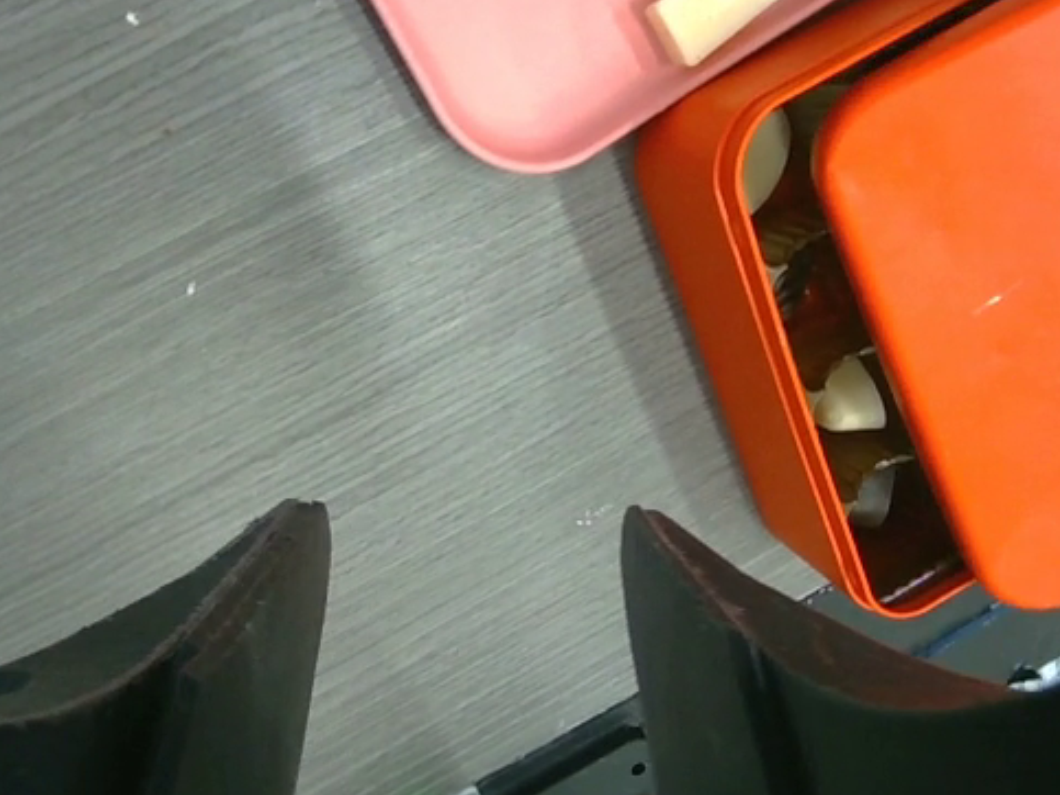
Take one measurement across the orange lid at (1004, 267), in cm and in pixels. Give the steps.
Physical size ~ 18.2 cm
Endpoints: (1004, 1), (1004, 598)
Size in the image = 598 - 1 = 597 px
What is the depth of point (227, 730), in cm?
9.1
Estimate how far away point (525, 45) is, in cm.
25.1
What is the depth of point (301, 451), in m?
0.275
